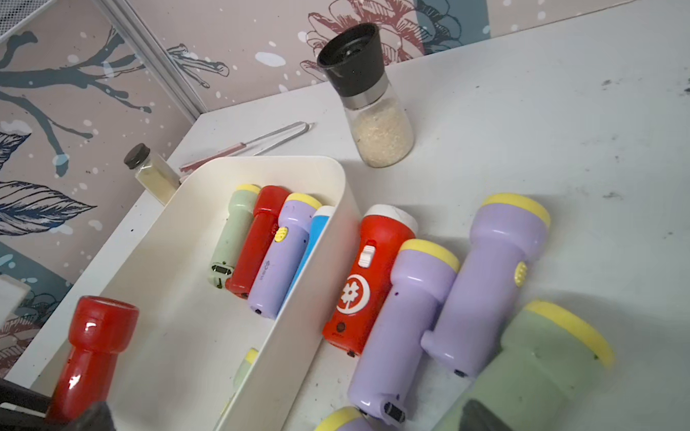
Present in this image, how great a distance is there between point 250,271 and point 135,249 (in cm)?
15.6

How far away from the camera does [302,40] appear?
60.5cm

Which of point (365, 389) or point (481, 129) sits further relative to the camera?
point (481, 129)

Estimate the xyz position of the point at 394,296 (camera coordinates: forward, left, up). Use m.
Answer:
(0.261, -0.034, -0.056)

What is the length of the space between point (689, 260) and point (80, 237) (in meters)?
0.815

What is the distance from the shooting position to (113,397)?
1.141ft

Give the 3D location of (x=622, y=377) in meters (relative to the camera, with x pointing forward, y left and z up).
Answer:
(0.223, -0.152, -0.086)

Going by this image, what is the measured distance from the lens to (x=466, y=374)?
0.232 m

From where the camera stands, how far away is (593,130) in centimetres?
33.4

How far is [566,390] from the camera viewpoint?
201 millimetres

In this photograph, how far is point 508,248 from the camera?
256mm

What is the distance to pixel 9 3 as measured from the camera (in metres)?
0.468

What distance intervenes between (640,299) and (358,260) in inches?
6.98

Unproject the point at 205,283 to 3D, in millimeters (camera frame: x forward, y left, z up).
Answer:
(404, 174, -79)

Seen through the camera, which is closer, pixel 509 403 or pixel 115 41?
pixel 509 403

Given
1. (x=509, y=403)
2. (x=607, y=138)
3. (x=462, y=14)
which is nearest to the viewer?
(x=509, y=403)

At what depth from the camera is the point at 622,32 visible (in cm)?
39.3

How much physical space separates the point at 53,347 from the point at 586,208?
0.667m

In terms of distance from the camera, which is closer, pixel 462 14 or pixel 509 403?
pixel 509 403

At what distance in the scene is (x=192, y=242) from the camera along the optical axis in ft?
1.425

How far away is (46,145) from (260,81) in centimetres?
42.2

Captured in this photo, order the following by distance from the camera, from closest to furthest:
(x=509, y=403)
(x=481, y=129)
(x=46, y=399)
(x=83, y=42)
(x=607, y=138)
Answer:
1. (x=509, y=403)
2. (x=46, y=399)
3. (x=607, y=138)
4. (x=481, y=129)
5. (x=83, y=42)

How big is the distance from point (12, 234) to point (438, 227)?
69.0 centimetres
